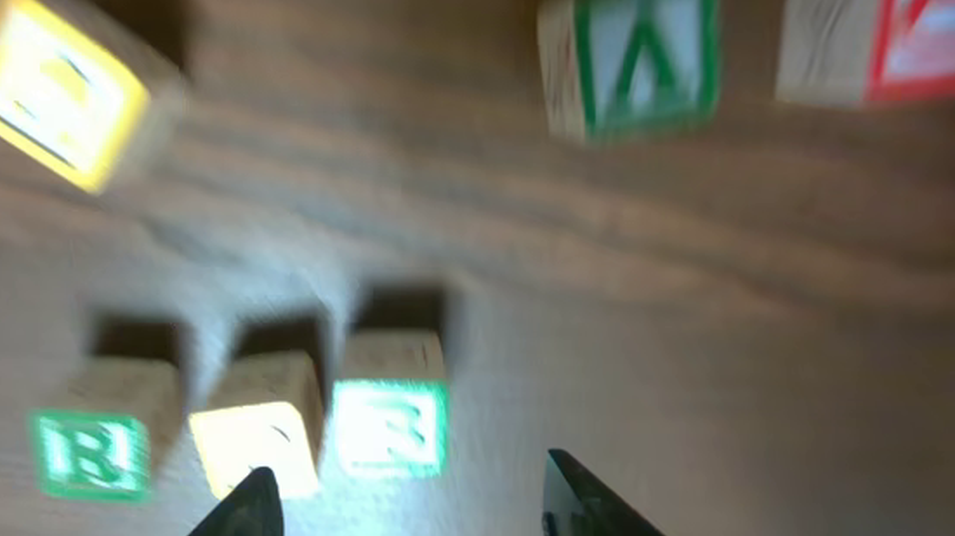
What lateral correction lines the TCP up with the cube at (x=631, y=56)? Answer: About 5.0 cm to the right.
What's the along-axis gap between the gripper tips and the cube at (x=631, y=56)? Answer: 5.8 cm more.
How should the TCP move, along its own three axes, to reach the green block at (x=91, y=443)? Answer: Move 8.4 cm to the left, 2.9 cm down and 5.1 cm forward.
